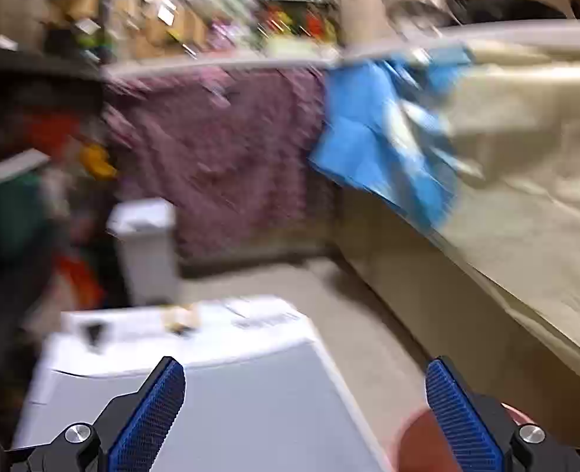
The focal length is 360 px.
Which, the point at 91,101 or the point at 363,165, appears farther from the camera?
the point at 91,101

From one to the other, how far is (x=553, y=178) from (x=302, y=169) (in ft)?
3.231

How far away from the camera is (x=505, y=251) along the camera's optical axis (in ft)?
1.635

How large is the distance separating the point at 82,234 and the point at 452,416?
1061mm

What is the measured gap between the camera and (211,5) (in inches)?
60.65

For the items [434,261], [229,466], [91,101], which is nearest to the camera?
[229,466]

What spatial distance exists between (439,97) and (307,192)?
0.773 m

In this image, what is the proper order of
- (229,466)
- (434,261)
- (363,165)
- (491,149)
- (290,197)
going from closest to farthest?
(229,466) → (491,149) → (434,261) → (363,165) → (290,197)

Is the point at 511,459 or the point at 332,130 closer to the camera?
the point at 511,459

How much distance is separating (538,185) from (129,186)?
1212 mm

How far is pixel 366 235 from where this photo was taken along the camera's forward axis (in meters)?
1.149

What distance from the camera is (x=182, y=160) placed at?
1.216 metres

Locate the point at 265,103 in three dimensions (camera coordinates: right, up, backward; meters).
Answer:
(-0.088, 0.468, -1.225)

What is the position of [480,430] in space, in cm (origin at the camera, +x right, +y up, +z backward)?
(4.6, -4.6, -6.9)

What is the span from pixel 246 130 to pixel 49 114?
0.682 metres

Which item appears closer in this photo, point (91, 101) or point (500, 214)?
point (500, 214)

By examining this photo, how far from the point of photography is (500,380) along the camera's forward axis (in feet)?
1.895

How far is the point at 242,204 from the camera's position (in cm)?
133.0

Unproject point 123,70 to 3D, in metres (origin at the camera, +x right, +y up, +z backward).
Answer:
(-0.569, 0.572, -1.055)

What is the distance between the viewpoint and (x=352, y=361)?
96.6 cm

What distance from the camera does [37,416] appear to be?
1.249ft

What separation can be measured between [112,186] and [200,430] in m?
1.025

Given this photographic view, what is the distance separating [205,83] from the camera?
3.757 feet
